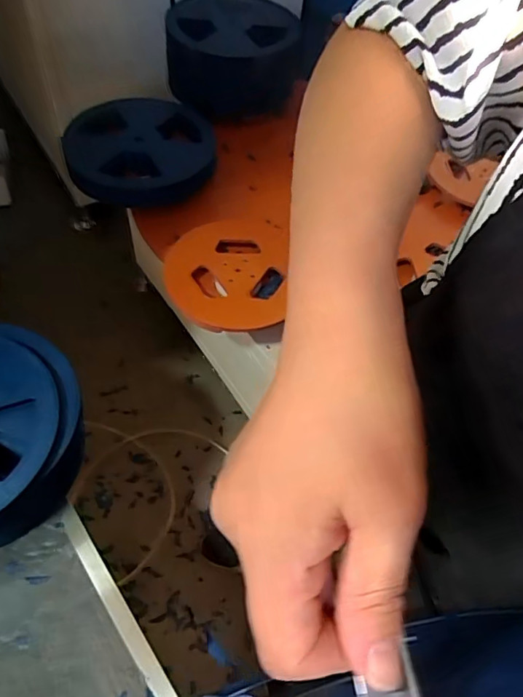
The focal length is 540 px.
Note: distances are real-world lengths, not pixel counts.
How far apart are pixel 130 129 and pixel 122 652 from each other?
37.66 inches

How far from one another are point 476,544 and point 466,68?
21.1 centimetres

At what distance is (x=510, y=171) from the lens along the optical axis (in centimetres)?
24.4

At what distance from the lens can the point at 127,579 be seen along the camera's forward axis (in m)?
1.132

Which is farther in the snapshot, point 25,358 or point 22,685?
point 25,358

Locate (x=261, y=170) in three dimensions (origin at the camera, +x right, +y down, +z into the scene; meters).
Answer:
(0.001, -0.384, 1.156)

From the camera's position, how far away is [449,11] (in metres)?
0.238

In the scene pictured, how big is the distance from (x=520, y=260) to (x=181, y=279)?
2.537 ft

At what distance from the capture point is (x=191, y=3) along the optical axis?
1.213m

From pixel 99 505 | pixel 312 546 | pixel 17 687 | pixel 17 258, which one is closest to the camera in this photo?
pixel 312 546

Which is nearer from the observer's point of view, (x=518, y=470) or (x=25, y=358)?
(x=518, y=470)

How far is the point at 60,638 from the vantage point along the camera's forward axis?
2.349ft

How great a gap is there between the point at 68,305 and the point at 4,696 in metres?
1.024

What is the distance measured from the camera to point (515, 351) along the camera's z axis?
0.662 feet

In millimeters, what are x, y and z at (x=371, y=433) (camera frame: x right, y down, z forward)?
(35, 27, 169)

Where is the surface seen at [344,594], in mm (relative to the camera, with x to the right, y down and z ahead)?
(26, 78, 170)

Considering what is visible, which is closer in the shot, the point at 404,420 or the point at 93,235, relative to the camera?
the point at 404,420

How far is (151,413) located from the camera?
1.355 meters

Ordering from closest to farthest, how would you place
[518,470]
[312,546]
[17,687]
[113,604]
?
[312,546]
[518,470]
[17,687]
[113,604]

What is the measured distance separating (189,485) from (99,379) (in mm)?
377

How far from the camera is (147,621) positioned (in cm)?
108.8

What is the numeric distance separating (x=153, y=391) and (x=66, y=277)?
1.522 ft

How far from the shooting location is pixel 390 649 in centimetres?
16.6
